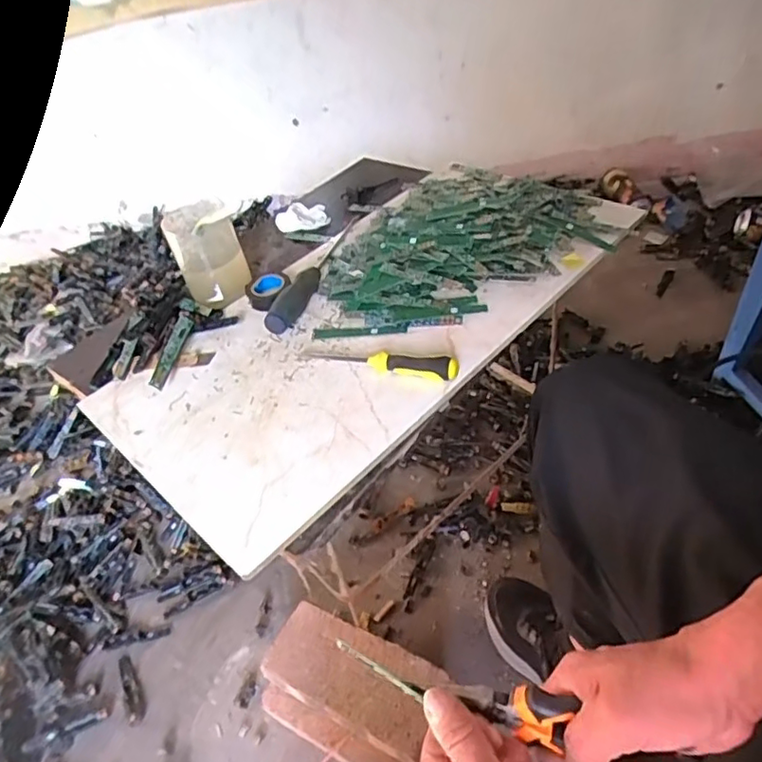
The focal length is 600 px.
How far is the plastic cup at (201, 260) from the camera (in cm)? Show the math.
Edges: (190, 204), (226, 306)
Physical size across the view ≈ 12.7 cm
Apparent size = √((226 - 190)² + (306 - 204)²) = 108 px
Depth = focal length × physical size / apparent size = 600 × 12.7 / 108 = 70.6 cm
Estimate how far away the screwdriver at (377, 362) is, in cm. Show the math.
Edges: (304, 355), (458, 365)
Physical size across the view ≈ 15.2 cm
Apparent size = √((458 - 304)² + (365 - 355)²) = 154 px
Depth = focal length × physical size / apparent size = 600 × 15.2 / 154 = 59.2 cm
